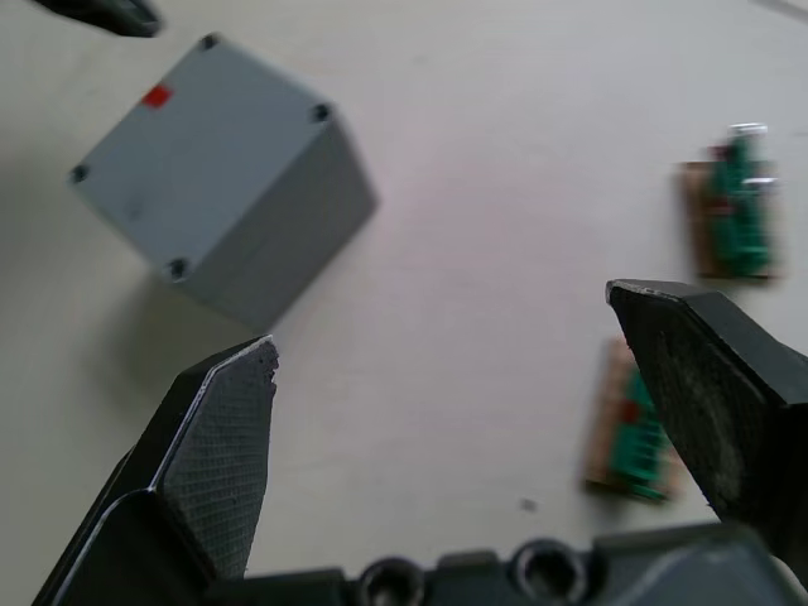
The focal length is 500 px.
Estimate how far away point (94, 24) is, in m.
0.20
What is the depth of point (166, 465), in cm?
6.2
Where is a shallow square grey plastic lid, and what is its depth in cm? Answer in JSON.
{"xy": [174, 176], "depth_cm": 15.8}
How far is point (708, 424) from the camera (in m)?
0.07
